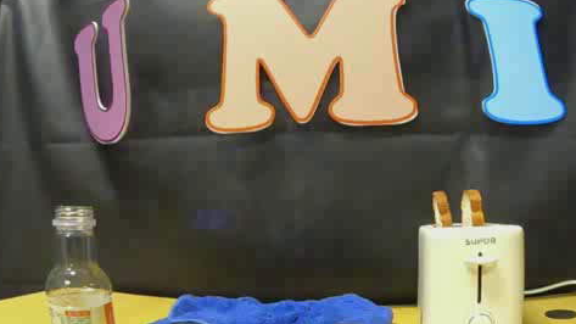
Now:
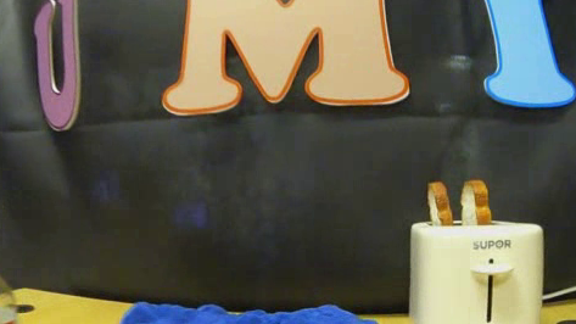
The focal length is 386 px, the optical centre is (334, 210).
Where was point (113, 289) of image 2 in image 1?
[153, 287]
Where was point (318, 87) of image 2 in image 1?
[340, 109]
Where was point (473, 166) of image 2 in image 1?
[472, 177]
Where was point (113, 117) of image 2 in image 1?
[158, 133]
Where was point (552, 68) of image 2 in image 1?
[543, 88]
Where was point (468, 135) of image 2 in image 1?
[468, 150]
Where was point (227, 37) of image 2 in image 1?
[260, 65]
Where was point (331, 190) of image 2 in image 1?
[352, 198]
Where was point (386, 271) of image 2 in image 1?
[397, 266]
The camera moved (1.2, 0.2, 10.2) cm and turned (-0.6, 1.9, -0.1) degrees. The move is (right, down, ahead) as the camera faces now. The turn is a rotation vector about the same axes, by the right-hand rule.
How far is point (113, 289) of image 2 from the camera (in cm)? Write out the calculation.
Same point in image 1: (153, 287)
Lens distortion: too large to triangulate
Depth by eye ≈ 62.2 cm
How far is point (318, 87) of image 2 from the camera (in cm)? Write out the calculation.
Same point in image 1: (340, 109)
Lens distortion: too large to triangulate
Depth by eye ≈ 55.3 cm
